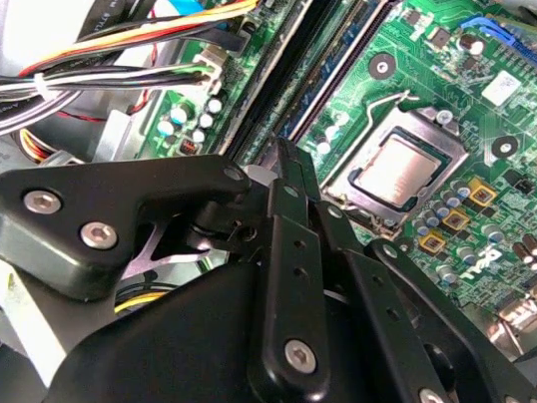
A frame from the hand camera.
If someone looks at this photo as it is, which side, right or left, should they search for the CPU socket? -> right
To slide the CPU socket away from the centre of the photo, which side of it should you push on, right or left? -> left
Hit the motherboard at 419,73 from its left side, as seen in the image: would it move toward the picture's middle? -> no
